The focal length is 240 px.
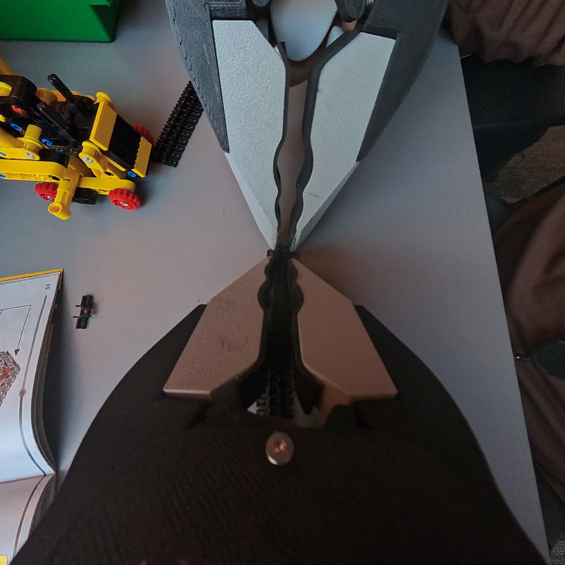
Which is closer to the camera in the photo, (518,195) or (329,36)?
(329,36)

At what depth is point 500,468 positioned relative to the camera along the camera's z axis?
133 millimetres

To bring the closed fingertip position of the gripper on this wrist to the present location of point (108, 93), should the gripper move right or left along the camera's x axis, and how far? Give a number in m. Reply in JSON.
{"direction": "left", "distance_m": 0.136}

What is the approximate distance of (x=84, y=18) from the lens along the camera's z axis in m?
0.18

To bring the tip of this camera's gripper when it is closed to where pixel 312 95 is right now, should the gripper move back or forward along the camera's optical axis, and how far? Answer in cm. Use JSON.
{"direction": "back", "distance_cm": 5.9}

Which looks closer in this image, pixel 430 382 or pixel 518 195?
pixel 430 382

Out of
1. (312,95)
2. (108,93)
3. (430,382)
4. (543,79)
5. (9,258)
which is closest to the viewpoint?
(430,382)

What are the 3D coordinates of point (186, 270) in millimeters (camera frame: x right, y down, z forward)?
(-64, -8, 157)

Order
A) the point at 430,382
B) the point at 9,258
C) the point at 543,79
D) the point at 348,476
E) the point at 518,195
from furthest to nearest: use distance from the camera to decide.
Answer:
the point at 518,195, the point at 543,79, the point at 9,258, the point at 430,382, the point at 348,476

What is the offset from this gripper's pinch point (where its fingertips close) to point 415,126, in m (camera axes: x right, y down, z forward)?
(0.101, -0.103, 0.027)

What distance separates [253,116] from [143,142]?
0.10m

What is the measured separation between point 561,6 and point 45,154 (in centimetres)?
36.8

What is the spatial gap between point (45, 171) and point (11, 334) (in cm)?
9.6

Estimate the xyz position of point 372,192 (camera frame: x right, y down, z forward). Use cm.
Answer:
(6.4, -6.4, 16.9)

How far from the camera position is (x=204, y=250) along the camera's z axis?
0.16 m

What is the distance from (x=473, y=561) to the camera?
0.04 metres

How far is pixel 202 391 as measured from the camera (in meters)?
0.06

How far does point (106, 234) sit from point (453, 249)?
0.24 metres

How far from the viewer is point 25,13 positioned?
0.18 m

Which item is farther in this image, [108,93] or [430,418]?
[108,93]

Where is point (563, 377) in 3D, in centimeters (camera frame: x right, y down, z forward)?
(21.8, 7.4, 18.4)

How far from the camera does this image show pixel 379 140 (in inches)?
6.97

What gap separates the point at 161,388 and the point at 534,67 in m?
0.41

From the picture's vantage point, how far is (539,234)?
21.8 centimetres

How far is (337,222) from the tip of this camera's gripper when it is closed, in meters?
0.05

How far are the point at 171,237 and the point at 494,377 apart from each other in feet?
0.73

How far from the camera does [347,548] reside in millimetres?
38
